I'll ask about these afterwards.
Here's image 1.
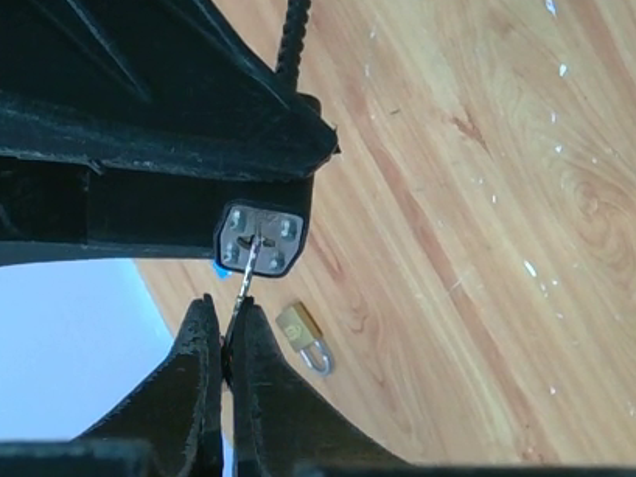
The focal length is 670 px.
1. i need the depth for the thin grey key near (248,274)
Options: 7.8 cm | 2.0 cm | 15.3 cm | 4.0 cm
15.3 cm
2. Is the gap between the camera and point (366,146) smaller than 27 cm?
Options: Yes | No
No
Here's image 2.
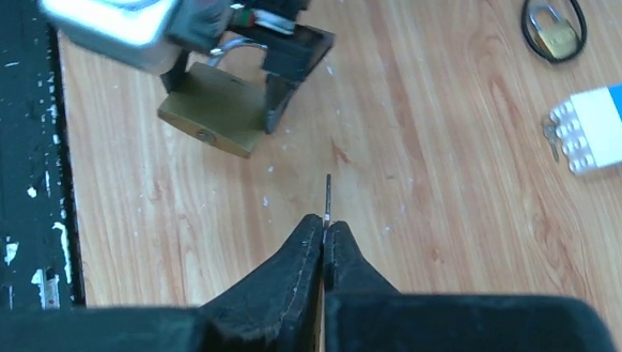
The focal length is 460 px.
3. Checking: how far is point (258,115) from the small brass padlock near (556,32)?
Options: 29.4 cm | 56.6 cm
29.4 cm
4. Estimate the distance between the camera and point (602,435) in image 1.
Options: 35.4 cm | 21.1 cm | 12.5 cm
35.4 cm
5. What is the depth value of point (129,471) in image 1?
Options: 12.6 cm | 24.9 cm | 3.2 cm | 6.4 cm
3.2 cm
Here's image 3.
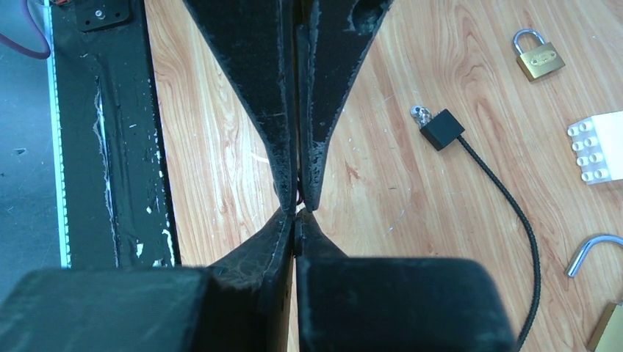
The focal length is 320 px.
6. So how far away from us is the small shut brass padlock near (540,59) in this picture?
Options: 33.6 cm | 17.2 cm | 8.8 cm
33.6 cm
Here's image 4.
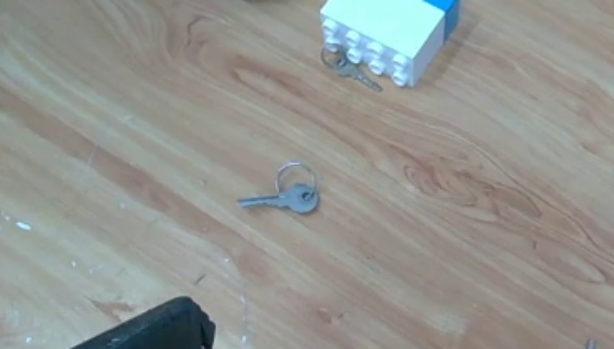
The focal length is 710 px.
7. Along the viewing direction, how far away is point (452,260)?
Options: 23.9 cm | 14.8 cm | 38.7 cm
38.7 cm
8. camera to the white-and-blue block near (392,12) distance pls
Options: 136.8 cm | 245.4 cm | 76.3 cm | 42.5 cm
42.5 cm
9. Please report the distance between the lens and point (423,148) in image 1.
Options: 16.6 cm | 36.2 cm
36.2 cm
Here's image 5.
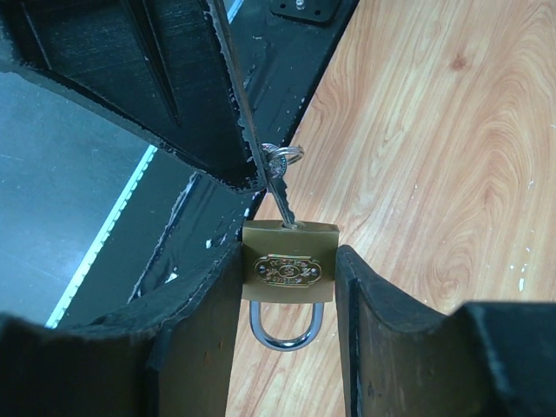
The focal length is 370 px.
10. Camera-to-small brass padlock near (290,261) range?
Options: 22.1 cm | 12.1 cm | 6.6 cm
12.1 cm
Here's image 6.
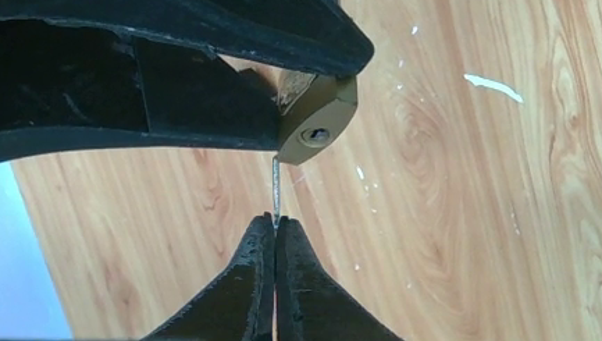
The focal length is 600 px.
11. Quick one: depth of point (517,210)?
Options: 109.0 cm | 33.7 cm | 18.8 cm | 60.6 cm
33.7 cm
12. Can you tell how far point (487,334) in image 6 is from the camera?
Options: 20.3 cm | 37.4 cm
37.4 cm
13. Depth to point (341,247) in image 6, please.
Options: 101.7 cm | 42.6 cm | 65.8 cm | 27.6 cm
42.6 cm
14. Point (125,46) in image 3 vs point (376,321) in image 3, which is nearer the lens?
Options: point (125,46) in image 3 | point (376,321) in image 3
point (376,321) in image 3
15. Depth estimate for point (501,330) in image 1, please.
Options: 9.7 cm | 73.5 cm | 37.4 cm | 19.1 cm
37.4 cm
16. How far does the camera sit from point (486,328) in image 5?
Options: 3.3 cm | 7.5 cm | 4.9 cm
3.3 cm
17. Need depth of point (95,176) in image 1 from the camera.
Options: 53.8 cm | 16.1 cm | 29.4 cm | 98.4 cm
16.1 cm
